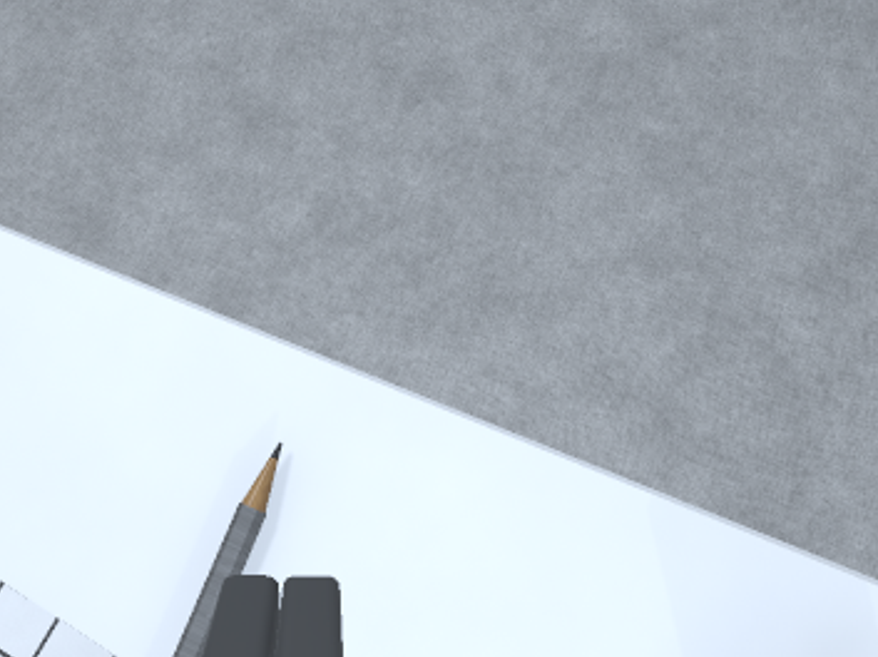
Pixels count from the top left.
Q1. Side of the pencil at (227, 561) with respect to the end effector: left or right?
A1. left

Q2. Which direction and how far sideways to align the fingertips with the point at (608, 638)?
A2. right 8.8 cm

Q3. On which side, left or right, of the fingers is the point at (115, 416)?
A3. left

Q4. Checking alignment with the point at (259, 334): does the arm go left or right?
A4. left

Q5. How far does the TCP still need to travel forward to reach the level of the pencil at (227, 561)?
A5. around 13.0 cm

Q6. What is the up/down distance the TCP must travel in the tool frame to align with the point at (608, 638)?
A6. down 14.0 cm

